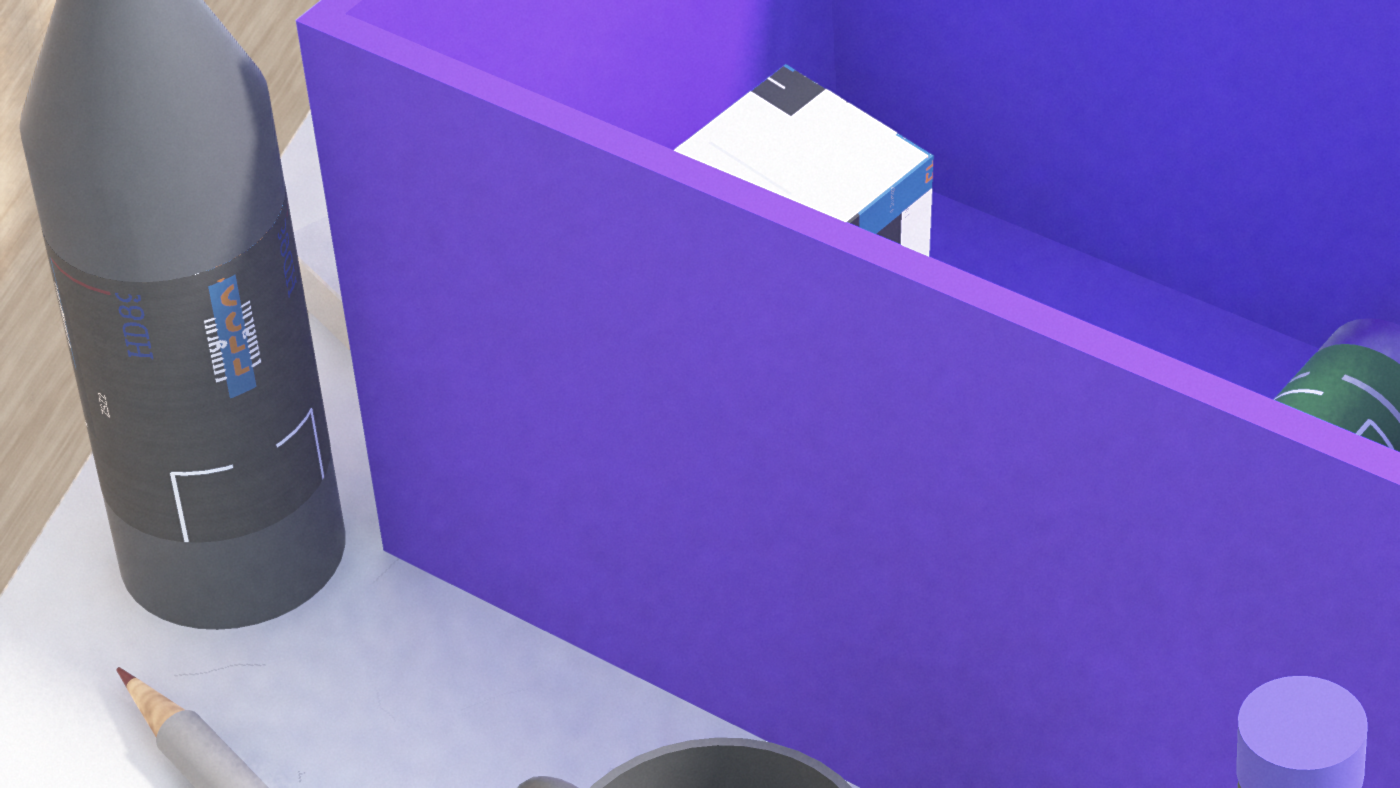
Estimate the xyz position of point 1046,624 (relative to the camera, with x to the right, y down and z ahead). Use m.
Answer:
(0.098, 0.065, 1.134)

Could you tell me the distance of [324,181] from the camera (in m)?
1.227

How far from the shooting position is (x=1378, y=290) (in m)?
1.339

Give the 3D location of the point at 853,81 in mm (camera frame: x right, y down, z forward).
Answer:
(55, -112, 1441)

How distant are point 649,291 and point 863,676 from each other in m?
0.139

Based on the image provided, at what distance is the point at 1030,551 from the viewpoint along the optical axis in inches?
44.06

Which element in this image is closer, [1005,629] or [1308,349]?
[1005,629]

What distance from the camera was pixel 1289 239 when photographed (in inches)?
53.18

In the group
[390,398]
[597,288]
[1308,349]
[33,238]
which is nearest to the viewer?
[597,288]

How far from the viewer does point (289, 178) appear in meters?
1.484

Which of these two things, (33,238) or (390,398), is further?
(33,238)

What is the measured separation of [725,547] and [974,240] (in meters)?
0.256

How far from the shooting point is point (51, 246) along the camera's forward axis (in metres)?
1.225

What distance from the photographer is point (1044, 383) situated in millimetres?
1073

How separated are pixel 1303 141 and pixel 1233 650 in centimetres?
28.1

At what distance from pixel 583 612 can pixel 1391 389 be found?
26.8cm

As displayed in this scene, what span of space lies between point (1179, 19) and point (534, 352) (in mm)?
260

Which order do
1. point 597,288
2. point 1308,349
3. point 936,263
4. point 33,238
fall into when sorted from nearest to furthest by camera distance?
point 936,263, point 597,288, point 1308,349, point 33,238

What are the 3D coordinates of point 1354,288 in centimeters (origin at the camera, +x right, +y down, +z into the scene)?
(22.0, -3.5, 134.5)

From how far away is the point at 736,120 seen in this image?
1.311 meters

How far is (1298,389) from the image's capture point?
1288 millimetres

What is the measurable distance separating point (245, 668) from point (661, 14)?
25.6cm
